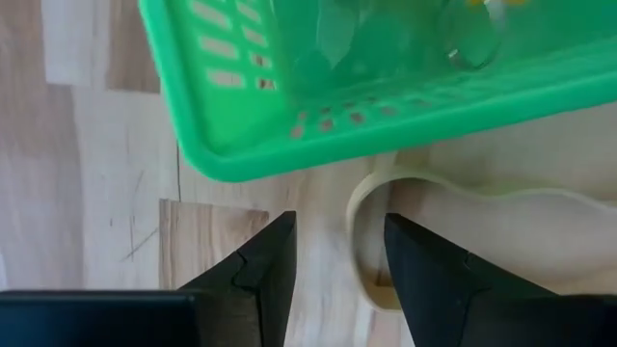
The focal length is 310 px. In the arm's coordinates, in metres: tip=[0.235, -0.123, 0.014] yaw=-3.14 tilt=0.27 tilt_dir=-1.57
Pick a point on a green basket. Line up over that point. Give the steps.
Green basket: pixel (311, 82)
Where the gripper would land: (337, 224)
Gap right in the picture: about -0.010 m
Gap up in the picture: about 0.051 m
Picture right, in the arm's axes = (cos(yaw), sin(yaw)) = (cos(-3.14), sin(-3.14)) = (-1.000, -0.002)
Picture up, in the arm's axes = (-sin(yaw), cos(yaw)) = (0.002, -1.000)
Move = gap right * picture right + gap up * picture up = -0.010 * (-1.000, -0.002) + 0.051 * (0.002, -1.000) = (0.010, -0.051) m
Target = tip + move = (0.235, -0.123) + (0.010, -0.051) = (0.245, -0.174) m
Distance to move = sqrt(0.010^2 + (-0.051)^2) = 0.052 m
Lined up before the move (within 0.02 m)? 0.052 >= 0.02, so no
